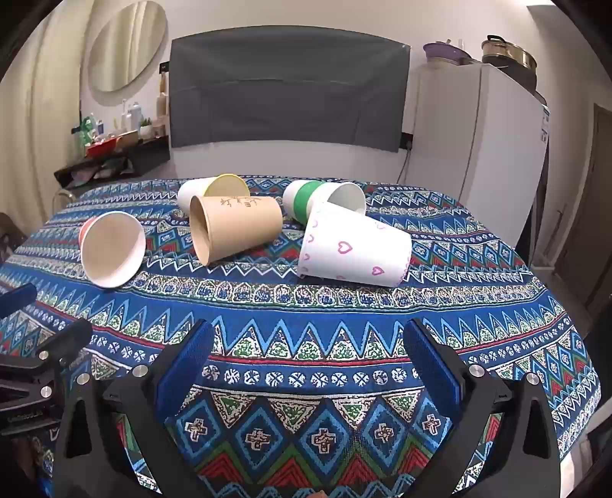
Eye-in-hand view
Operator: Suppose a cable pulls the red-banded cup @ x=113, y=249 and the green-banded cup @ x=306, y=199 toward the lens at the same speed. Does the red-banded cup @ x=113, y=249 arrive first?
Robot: yes
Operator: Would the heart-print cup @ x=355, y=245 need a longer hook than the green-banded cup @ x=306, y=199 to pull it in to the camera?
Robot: no
